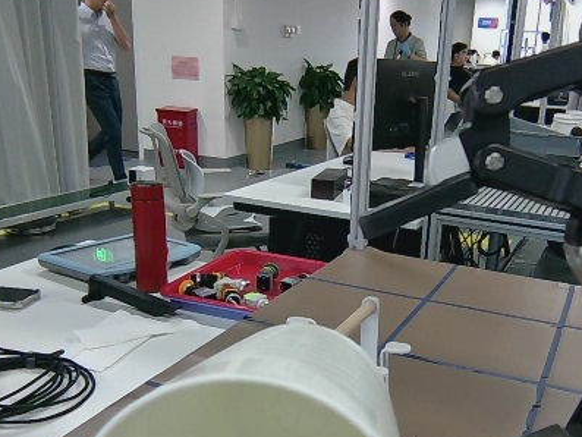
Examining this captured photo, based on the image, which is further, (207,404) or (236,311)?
(236,311)

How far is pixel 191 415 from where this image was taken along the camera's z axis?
0.693ft

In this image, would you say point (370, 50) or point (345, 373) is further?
point (370, 50)

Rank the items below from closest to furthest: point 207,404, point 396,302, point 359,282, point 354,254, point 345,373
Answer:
point 345,373, point 207,404, point 396,302, point 359,282, point 354,254

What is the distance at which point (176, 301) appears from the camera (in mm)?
1300

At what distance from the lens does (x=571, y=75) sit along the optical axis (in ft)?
0.625

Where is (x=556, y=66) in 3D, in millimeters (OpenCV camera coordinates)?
(75, -43, 190)

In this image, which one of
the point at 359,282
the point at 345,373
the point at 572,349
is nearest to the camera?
the point at 345,373

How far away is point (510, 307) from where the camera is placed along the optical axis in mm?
1180

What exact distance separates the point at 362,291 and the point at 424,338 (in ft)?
0.703

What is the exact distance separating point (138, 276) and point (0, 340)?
11.94 inches

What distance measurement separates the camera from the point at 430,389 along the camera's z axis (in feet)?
2.897

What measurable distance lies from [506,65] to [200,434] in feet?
0.475

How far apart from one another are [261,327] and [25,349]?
1.304 ft

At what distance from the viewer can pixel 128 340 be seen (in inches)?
46.66

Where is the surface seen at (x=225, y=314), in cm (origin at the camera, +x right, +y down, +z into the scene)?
(-12.1, 17.7, 126.0)

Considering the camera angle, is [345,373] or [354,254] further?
[354,254]

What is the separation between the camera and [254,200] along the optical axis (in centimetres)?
226.4

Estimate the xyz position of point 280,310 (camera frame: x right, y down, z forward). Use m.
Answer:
(-0.017, 0.154, 1.145)

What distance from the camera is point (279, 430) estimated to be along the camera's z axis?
221 mm

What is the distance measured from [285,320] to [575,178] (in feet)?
3.070

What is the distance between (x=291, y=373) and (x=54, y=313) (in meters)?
1.216

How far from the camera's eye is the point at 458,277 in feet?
4.347
